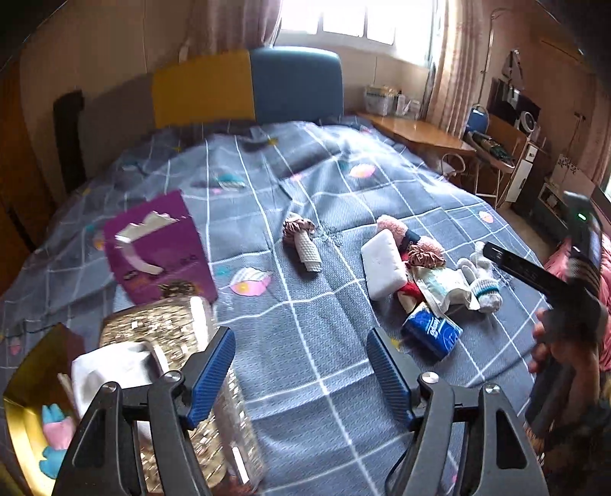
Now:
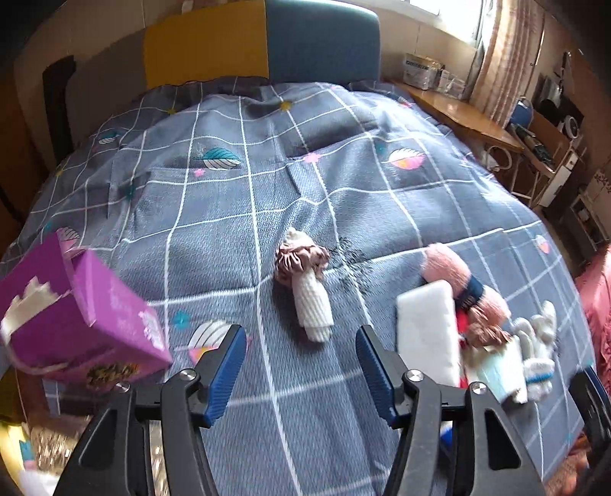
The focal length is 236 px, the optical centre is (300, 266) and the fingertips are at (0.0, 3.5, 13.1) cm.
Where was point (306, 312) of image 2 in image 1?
[305, 253]
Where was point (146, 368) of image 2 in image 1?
[203, 295]
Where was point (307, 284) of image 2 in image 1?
[303, 237]
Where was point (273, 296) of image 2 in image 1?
[283, 249]
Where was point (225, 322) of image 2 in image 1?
[254, 268]
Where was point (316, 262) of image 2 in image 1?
[307, 227]
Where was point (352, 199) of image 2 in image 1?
[326, 199]
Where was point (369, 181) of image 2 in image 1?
[337, 187]
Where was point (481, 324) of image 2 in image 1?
[418, 251]
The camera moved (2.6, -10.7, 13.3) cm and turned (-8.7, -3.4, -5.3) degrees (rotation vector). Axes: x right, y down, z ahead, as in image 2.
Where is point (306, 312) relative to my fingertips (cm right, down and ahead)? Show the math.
In image 1: (305, 253)
Lens distortion: small
Without the rotation = (305, 253) rotated by (8.7, 3.4, 5.3) degrees = (322, 218)
Parallax in y = 218 - 312 = -94 px
Pixels from centre = 218 - 266 = -48 px
Depth = (focal length · move down - pixels from centre · move ahead) / parallax = (236 · (-10.7) - (-48) · 13.3) / (-94) = (-2525.2 - (-638.4)) / (-94) = -1886.8 / (-94) = 20.1 cm
Right of the camera = (x - centre x) · depth / focal length = (306 - 300) · 20.1 / 236 = 0.5 cm
Down from the camera = (y - centre y) · depth / focal length = (312 - 266) · 20.1 / 236 = 3.9 cm
Offset = (right, down, depth) - fingertips = (0.5, 3.9, 20.1) - (0.0, 3.5, 13.1) = (0.5, 0.4, 7.0) cm
Between the fingers? no
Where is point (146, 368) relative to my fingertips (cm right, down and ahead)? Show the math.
In image 1: (203, 295)
Lens distortion: too large to triangulate
Depth ≈ 15.9 cm
Right of the camera ≈ -13.4 cm
Down from the camera ≈ 8.9 cm
Offset = (right, down, depth) - fingertips = (-13.4, 8.9, 15.9) - (0.0, 3.5, 13.1) = (-13.4, 5.4, 2.8) cm
Between the fingers? no
